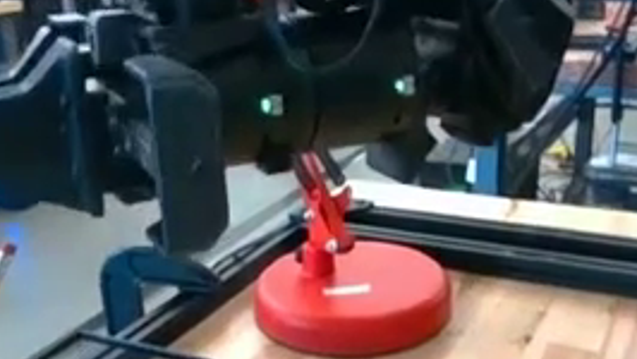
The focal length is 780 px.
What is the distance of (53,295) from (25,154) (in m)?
2.58

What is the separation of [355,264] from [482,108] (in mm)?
307

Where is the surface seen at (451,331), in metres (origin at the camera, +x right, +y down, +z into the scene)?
(0.095, 0.109, 0.549)

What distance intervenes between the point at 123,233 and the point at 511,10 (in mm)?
3059

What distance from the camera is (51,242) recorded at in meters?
3.17

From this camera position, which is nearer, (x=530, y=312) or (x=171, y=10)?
(x=171, y=10)

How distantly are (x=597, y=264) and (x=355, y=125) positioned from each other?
387 millimetres

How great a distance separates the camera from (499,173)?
173.1 cm

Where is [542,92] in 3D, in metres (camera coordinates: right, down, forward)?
(0.087, -0.034, 0.311)

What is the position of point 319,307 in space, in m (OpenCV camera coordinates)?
(0.001, 0.090, 0.541)

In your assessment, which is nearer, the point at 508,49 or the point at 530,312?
the point at 508,49

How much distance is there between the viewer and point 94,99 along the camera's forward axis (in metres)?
0.28

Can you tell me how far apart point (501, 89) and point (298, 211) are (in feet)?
1.37

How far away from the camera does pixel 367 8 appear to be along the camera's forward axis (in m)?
0.29

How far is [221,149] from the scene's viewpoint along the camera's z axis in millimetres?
274

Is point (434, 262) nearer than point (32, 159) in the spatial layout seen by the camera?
No

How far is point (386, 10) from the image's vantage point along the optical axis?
29.4 centimetres

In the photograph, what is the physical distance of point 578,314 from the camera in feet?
1.85

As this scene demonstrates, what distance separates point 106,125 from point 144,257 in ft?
1.11

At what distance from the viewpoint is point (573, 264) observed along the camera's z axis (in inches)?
23.86

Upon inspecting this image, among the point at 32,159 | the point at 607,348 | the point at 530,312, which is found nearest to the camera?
the point at 32,159

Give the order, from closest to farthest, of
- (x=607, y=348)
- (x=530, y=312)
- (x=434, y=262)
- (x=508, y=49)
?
(x=508, y=49) < (x=607, y=348) < (x=530, y=312) < (x=434, y=262)

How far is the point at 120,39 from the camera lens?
28.3 centimetres
